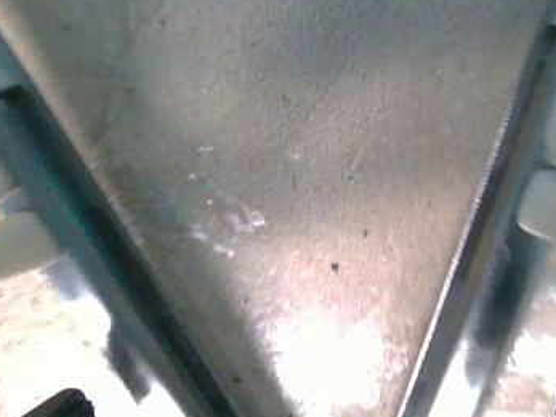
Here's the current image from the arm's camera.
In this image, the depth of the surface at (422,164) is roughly 103 mm.
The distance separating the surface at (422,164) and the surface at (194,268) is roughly 45 mm.
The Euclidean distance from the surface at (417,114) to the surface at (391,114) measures 4 mm.
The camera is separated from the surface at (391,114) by 101 mm.
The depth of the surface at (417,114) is 101 mm.
